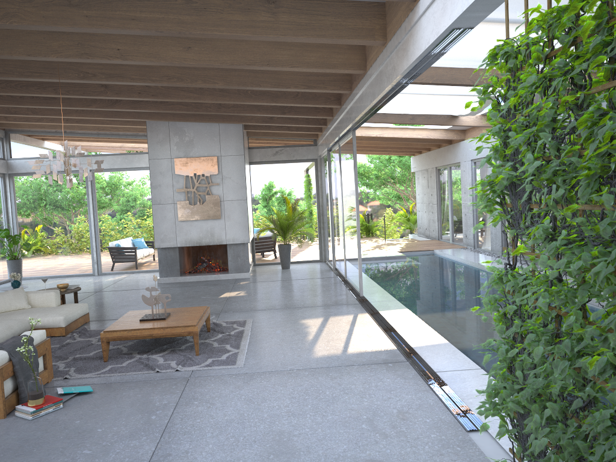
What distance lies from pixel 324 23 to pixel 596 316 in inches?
159

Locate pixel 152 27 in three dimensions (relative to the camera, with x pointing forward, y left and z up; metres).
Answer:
(5.01, 1.46, 1.91)

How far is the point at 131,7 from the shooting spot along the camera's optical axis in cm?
499

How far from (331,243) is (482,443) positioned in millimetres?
8652

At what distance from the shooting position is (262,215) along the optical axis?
45.2 ft

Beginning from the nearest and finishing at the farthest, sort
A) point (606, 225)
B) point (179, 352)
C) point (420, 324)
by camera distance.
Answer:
point (606, 225)
point (179, 352)
point (420, 324)

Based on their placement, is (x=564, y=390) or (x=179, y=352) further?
(x=179, y=352)

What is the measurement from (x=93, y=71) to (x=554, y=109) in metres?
6.66

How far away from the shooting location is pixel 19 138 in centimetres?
1329

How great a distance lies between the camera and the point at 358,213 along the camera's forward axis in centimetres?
872

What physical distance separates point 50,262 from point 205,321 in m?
8.45

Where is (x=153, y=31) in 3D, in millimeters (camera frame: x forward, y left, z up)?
(5031, 1461, 1881)

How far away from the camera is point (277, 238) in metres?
13.9

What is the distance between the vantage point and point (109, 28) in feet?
16.4

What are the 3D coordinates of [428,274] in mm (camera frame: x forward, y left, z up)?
(11307, -2544, -912)

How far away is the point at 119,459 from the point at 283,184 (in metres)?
10.6

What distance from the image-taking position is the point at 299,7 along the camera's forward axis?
509 cm

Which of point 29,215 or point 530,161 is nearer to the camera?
point 530,161

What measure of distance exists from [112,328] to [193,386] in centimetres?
151

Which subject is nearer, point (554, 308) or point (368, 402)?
point (554, 308)

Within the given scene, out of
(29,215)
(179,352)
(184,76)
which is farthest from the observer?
(29,215)

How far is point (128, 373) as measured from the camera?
5.37 m

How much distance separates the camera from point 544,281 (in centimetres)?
227
